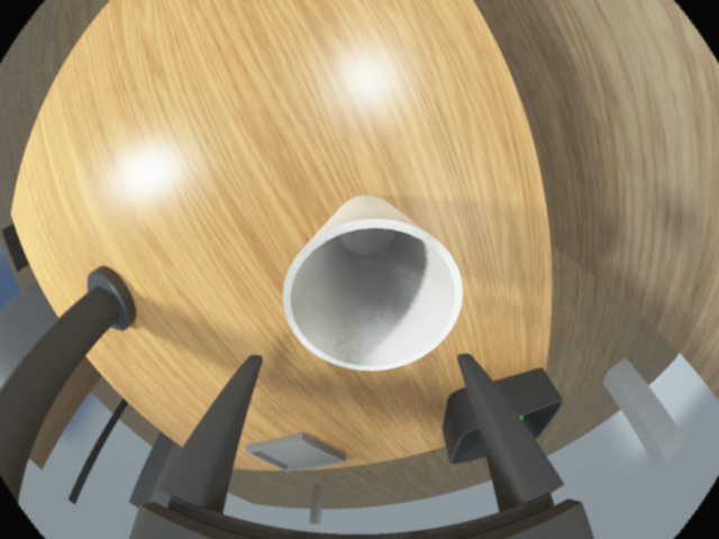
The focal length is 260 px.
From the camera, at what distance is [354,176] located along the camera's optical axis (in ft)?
0.585

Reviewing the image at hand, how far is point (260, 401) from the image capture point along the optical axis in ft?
0.985

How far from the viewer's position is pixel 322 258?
0.149 meters

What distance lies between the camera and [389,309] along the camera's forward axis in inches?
5.66

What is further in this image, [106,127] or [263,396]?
[263,396]

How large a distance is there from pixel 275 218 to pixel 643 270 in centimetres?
67.7

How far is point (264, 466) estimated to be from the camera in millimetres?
429

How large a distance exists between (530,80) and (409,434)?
816mm

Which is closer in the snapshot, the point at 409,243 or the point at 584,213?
the point at 409,243

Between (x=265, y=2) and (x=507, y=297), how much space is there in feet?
1.108

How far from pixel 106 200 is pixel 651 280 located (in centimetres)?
89.1

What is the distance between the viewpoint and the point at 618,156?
0.283m

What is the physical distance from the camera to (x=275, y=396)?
11.54 inches

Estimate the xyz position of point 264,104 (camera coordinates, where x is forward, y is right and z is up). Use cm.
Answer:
(15.2, -6.9, 12.0)

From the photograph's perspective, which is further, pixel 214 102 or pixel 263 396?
pixel 263 396

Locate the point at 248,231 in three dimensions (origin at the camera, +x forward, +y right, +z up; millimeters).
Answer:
(196, -91, 31)

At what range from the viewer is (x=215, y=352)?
0.852 ft
